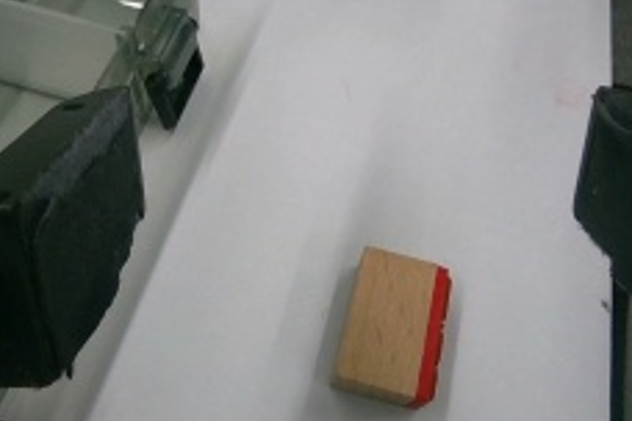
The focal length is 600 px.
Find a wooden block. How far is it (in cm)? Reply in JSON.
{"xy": [392, 325], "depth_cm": 15.3}
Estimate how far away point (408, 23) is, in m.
0.23
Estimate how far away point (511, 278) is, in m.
0.18
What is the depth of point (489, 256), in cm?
18.2
